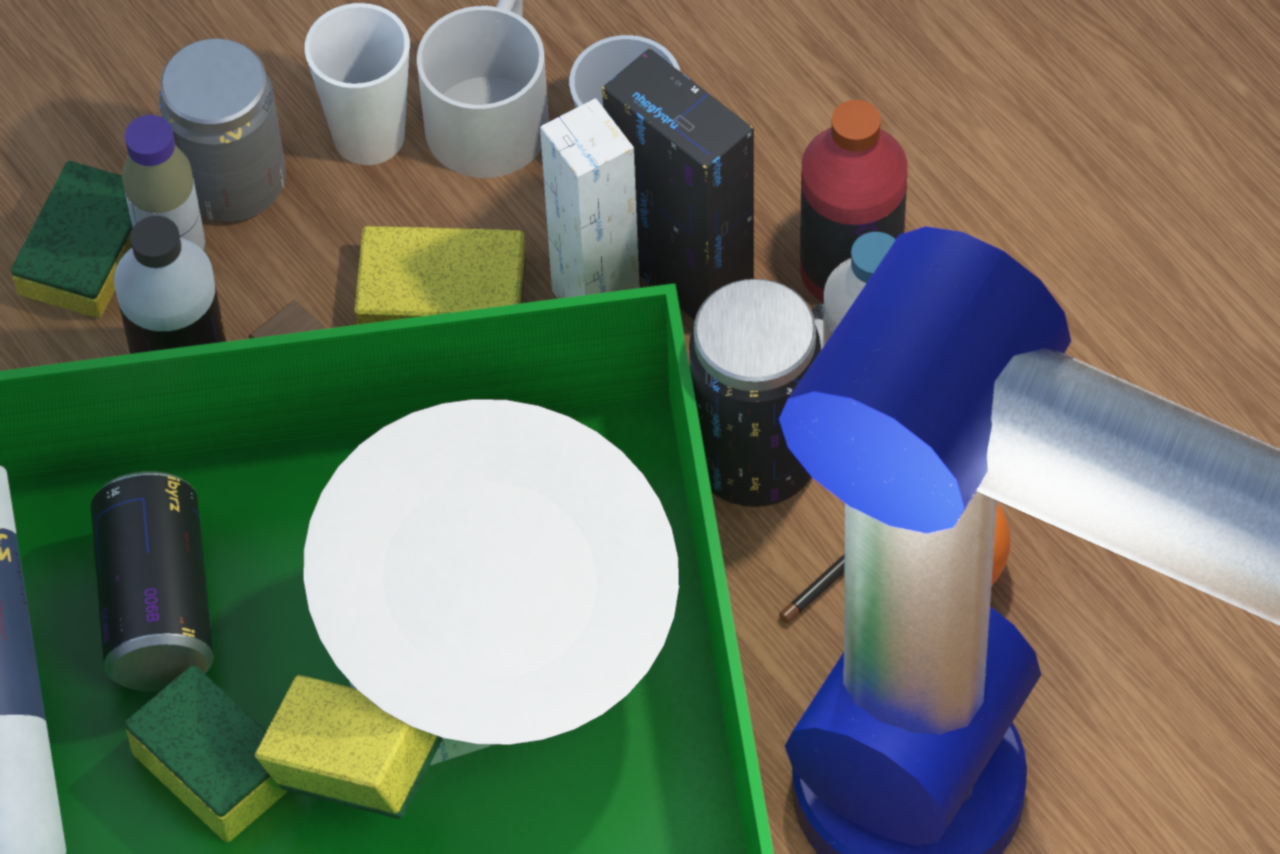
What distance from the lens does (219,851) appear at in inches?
100.82

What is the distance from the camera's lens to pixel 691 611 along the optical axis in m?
2.639

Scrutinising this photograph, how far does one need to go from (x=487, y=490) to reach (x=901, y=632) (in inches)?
13.56

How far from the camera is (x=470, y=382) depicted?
267.6 centimetres

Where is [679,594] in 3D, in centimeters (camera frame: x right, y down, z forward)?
(2.4, 10.3, 264.6)

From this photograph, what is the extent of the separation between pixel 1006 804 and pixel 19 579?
0.598 m

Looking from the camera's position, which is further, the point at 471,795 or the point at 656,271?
the point at 656,271

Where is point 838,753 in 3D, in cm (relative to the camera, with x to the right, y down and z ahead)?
(11.3, 18.6, 244.4)

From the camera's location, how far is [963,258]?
7.091ft

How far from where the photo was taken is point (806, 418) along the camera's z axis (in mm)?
2160

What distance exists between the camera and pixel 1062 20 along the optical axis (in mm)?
2874

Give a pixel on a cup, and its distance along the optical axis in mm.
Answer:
[361,79], 2822 mm

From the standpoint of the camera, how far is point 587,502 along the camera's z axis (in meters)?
2.570

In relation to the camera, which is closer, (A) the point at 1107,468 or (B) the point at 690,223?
(A) the point at 1107,468

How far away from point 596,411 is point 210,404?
0.246 metres

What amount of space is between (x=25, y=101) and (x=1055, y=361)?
950 millimetres

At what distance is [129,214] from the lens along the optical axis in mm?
2773

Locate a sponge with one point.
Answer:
[76, 242]
